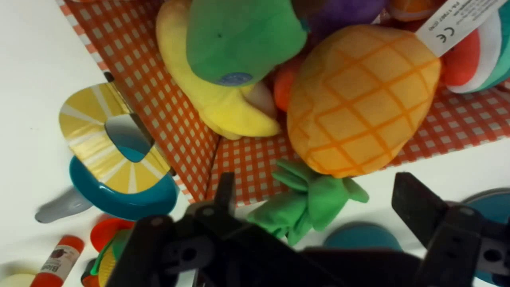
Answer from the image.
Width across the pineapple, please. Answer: around 0.096 m
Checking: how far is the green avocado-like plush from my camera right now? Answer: around 0.151 m
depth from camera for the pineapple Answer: around 0.158 m
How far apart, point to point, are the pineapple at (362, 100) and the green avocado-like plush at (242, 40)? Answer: around 0.072 m
